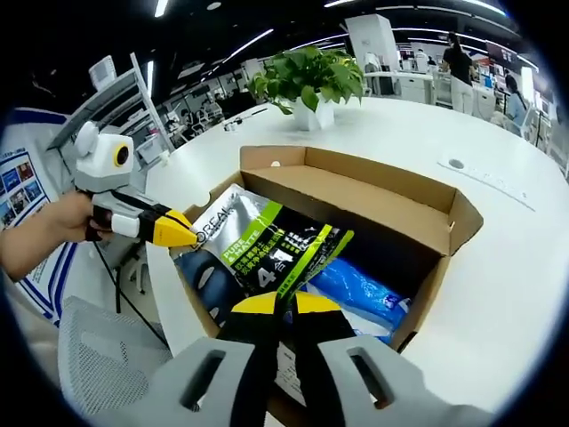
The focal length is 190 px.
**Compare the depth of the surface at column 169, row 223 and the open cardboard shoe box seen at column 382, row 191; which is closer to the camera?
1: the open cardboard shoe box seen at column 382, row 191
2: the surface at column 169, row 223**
2: the surface at column 169, row 223

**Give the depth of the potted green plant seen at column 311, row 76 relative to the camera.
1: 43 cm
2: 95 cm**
1: 43 cm

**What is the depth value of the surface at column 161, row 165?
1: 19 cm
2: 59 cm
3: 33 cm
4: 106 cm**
4: 106 cm

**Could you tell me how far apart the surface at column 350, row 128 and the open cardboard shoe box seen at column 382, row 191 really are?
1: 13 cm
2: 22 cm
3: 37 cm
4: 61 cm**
3: 37 cm

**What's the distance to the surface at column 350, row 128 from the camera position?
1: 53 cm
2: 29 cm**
1: 53 cm

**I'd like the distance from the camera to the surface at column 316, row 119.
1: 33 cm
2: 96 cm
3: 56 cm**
3: 56 cm

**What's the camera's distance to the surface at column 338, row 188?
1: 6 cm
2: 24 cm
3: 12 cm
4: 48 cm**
2: 24 cm

